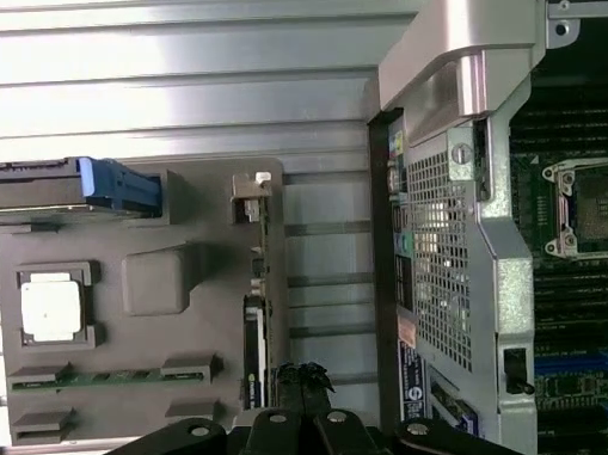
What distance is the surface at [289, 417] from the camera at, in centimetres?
10.9
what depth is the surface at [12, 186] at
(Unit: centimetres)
19.8
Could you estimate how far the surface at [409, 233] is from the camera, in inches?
12.5
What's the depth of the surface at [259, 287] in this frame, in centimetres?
28.1
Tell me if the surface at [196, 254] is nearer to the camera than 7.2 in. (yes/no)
No.
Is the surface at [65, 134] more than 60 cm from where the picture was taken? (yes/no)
No.
